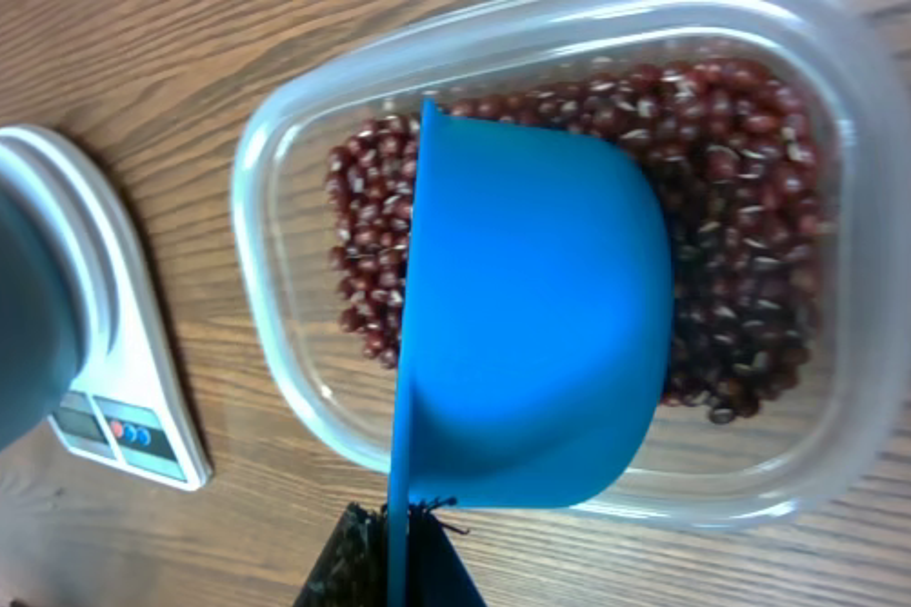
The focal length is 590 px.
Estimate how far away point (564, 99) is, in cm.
15.9
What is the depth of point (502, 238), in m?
0.105
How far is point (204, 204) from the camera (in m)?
0.287
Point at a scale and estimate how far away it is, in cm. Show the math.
Pixel: (120, 420)
Endpoints: (13, 126), (151, 478)
Size in pixels = √((151 - 13)² + (478 - 126)²) = 378 px
Real size ≈ 21.9 cm
Distance = focal length × real size / size in pixels = 590 × 21.9 / 378 = 34.2 cm
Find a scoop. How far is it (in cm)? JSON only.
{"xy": [537, 318], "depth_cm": 10.3}
